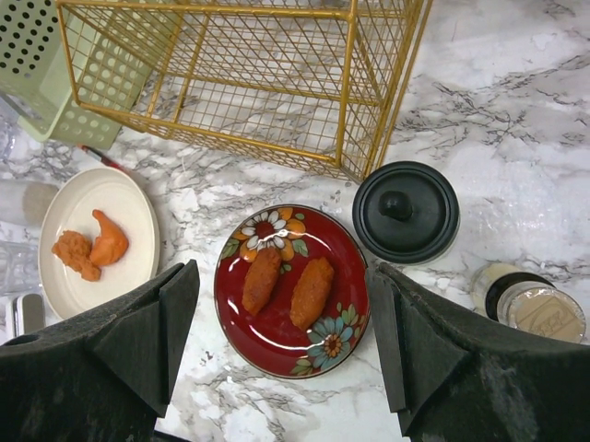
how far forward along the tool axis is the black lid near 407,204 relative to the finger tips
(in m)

Approx. 0.043 m.

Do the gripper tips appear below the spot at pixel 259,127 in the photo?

Yes.

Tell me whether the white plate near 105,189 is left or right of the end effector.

Left, that's it.

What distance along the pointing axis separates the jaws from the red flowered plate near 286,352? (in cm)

Around 4.5 cm forward.

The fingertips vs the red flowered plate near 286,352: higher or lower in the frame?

The fingertips are higher in the frame.

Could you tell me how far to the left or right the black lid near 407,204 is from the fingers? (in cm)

Just about 6.1 cm to the right.

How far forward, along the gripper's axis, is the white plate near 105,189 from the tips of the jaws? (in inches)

Still 9.8 in.

